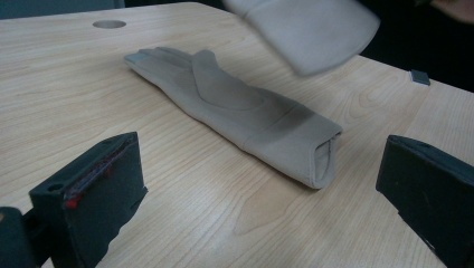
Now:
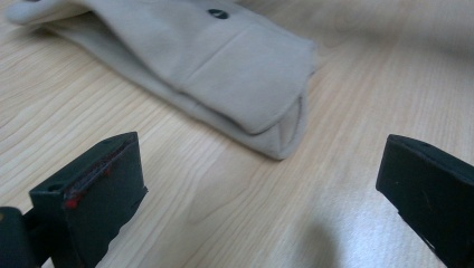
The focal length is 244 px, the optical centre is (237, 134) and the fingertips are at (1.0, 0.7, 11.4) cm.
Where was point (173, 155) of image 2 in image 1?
[224, 180]
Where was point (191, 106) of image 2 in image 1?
[244, 139]
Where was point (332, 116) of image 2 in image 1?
[356, 170]
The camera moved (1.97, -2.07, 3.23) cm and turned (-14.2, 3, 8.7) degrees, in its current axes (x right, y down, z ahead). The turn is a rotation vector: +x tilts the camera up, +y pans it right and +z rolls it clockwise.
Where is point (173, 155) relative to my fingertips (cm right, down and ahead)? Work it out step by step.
Match in image 1: (224, 180)
Lens distortion: small
Without the rotation = (224, 180) rotated by (14.2, -3, -8.7) degrees = (214, 122)
Parallax in x = 214 − 173 = 41 px
Pixels from centre = 214 − 237 = -23 px
Depth = (focal length × move right − pixels from centre × move ahead) ÷ parallax = (244 × 1.97 − (-23) × 3.23) ÷ 41 = (480.68 − (-74.29)) ÷ 41 = 554.97 ÷ 41 = 13.5 cm
Right of the camera = (x − centre x) × depth ÷ focal length = (173 − 237) × 13.5 ÷ 244 = -3.5 cm
Down from the camera = (y − centre y) × depth ÷ focal length = (155 − 134) × 13.5 ÷ 244 = 1.2 cm
Offset = (right, down, depth) − fingertips = (-3.5, 1.2, 13.5) − (1.0, 0.7, 11.4) = (-4.5, 0.5, 2.1) cm
Between the fingers? no
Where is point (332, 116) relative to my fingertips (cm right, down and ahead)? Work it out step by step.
Match in image 1: (356, 170)
Lens distortion: small
Without the rotation = (356, 170) rotated by (14.2, -3, -8.7) degrees = (340, 92)
Parallax in y = 92 − 116 = -24 px
Pixels from centre = 92 − 134 = -42 px
Depth = (focal length × move down − pixels from centre × move ahead) ÷ parallax = (244 × (-2.07) − (-42) × 3.23) ÷ (-24) = (-505.08 − (-135.66)) ÷ (-24) = -369.42 ÷ (-24) = 15.4 cm
Right of the camera = (x − centre x) × depth ÷ focal length = (332 − 237) × 15.4 ÷ 244 = 6.0 cm
Down from the camera = (y − centre y) × depth ÷ focal length = (116 − 134) × 15.4 ÷ 244 = -1.1 cm
Offset = (right, down, depth) − fingertips = (6.0, -1.1, 15.4) − (1.0, 0.7, 11.4) = (5.0, -1.8, 4.0) cm
Between the fingers? no
